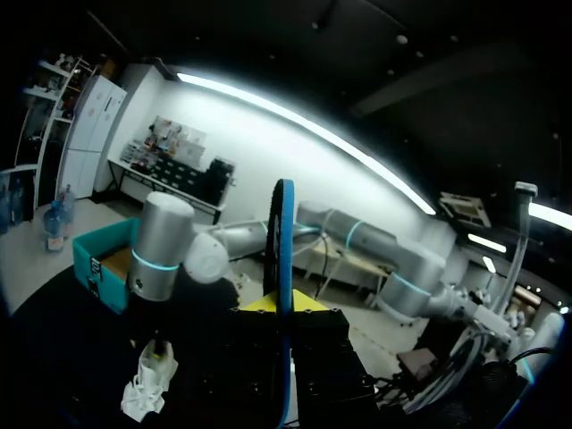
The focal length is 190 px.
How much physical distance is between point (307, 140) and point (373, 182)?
5.185 feet

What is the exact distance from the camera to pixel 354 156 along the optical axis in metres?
3.32

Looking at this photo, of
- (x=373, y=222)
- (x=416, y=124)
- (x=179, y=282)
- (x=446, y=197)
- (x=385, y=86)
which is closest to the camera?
(x=179, y=282)

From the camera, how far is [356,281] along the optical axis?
389.2 centimetres

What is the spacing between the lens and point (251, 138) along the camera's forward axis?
2.93m

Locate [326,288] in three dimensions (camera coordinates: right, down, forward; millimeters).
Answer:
(778, 1349, 3473)

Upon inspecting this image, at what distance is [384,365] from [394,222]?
3.04 metres

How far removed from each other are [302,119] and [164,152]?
2.31 meters

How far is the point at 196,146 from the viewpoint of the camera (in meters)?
2.45

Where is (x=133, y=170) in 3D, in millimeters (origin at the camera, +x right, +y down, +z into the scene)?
(-2429, -778, 2188)

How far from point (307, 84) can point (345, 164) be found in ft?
5.31

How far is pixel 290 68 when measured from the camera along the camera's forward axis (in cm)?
231.9

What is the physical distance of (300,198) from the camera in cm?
325.1

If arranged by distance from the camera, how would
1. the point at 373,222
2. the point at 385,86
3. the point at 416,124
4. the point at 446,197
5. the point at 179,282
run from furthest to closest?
the point at 373,222 > the point at 446,197 > the point at 416,124 > the point at 385,86 > the point at 179,282

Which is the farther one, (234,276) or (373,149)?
(373,149)

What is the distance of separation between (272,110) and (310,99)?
0.68 metres

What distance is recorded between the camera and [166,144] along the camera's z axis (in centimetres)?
264.2

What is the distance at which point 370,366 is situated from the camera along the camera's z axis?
5.057 ft

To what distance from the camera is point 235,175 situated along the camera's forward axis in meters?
2.98

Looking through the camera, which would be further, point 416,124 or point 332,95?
point 332,95

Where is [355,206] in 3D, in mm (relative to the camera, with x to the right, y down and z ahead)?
(1322, -240, 3487)

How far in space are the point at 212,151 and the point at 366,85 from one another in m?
2.65

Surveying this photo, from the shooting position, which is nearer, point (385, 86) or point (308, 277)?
point (385, 86)
